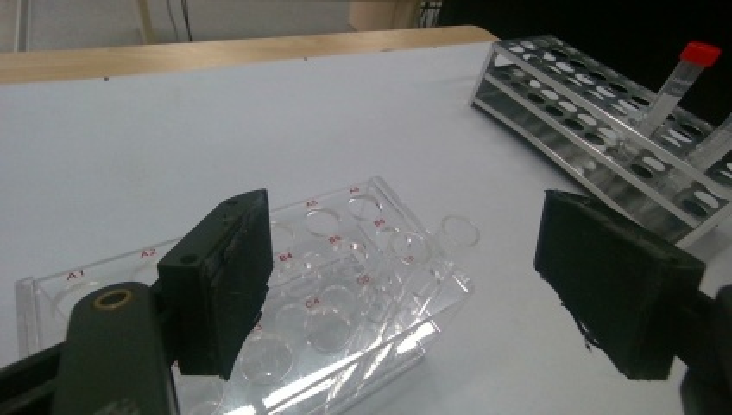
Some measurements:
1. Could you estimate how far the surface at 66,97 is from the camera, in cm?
about 30.9 cm
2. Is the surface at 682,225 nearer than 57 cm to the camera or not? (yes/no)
yes
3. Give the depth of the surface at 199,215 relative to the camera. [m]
about 0.252 m
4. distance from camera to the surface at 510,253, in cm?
about 28.2 cm
